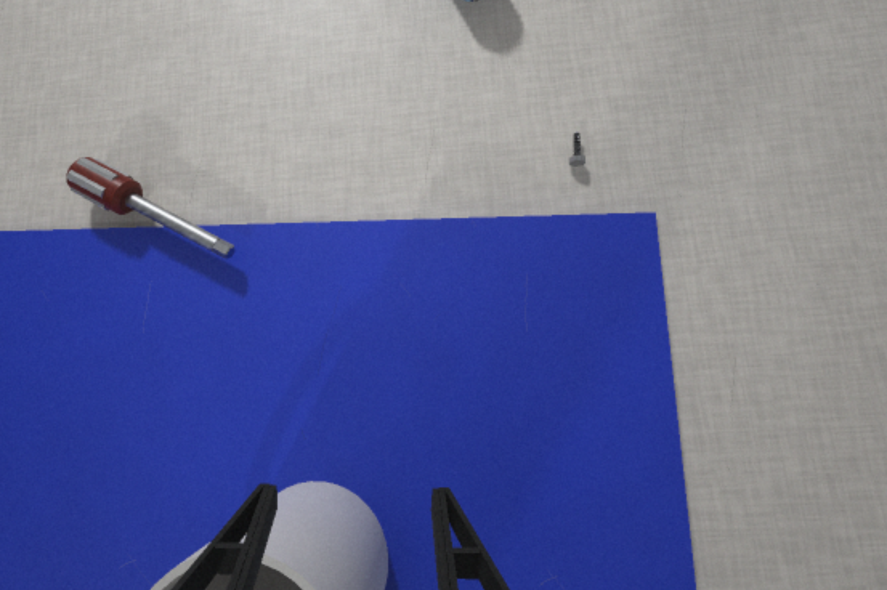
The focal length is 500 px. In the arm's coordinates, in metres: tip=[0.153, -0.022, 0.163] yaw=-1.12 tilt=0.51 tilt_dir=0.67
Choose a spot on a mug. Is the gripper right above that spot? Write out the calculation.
Mug: at (319, 560)
Going straight down, the gripper lands at: (399, 435)
Offset right in the picture ≈ -0.020 m
Offset up in the picture ≈ -0.035 m
Picture right, in the arm's axes = (cos(yaw), sin(yaw)) = (cos(-1.12), sin(-1.12)) = (0.436, -0.900)
Picture up, in the arm's axes = (-sin(yaw), cos(yaw)) = (0.900, 0.436)
Move = offset right × picture right + offset up × picture up = -0.020 × (0.436, -0.900) + (-0.035) × (0.900, 0.436) = (-0.040, 0.003) m
Goal = tip + move = (0.153, -0.022) + (-0.040, 0.003) = (0.113, -0.019) m
Distance to move = √((-0.040)² + 0.003²) = 0.040 m
Lined up (within 0.02 m)? 0.040 ≥ 0.02, so no
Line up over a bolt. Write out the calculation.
Bolt: at (576, 156)
Going straight down, the gripper lands at: (399, 435)
Offset right in the picture ≈ 0.103 m
Offset up in the picture ≈ 0.164 m
Picture right, in the arm's axes = (cos(yaw), sin(yaw)) = (cos(-1.12), sin(-1.12)) = (0.436, -0.900)
Picture up, in the arm's axes = (-sin(yaw), cos(yaw)) = (0.900, 0.436)
Move = offset right × picture right + offset up × picture up = 0.103 × (0.436, -0.900) + 0.164 × (0.900, 0.436) = (0.193, -0.021) m
Goal = tip + move = (0.153, -0.022) + (0.193, -0.021) = (0.346, -0.043) m
Distance to move = √(0.193² + (-0.021)²) = 0.194 m
Lined up before moving (within 0.02 m)? 0.194 ≥ 0.02, so no
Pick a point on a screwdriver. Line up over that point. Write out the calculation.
Screwdriver: at (129, 198)
Going straight down, the gripper lands at: (399, 435)
Offset right in the picture ≈ -0.170 m
Offset up in the picture ≈ 0.136 m
Picture right, in the arm's axes = (cos(yaw), sin(yaw)) = (cos(-1.12), sin(-1.12)) = (0.436, -0.900)
Picture up, in the arm's axes = (-sin(yaw), cos(yaw)) = (0.900, 0.436)
Move = offset right × picture right + offset up × picture up = -0.170 × (0.436, -0.900) + 0.136 × (0.900, 0.436) = (0.048, 0.212) m
Goal = tip + move = (0.153, -0.022) + (0.048, 0.212) = (0.201, 0.190) m
Distance to move = √(0.048² + 0.212²) = 0.217 m
Lined up before moving (within 0.02 m)? 0.217 ≥ 0.02, so no
